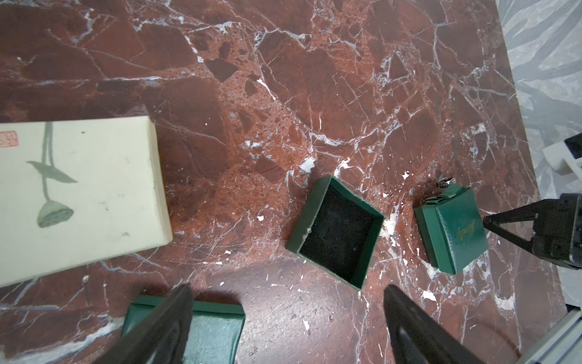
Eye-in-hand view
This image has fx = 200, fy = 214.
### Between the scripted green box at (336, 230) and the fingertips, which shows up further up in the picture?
the scripted green box at (336, 230)

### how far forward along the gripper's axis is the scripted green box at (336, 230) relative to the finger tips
approximately 4.4 inches

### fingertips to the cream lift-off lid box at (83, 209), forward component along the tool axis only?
approximately 1.8 inches

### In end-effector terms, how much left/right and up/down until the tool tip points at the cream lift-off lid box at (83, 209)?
5.1 inches left, 0.6 inches up

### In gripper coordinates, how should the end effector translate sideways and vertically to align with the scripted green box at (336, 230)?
2.0 inches right, 2.2 inches down

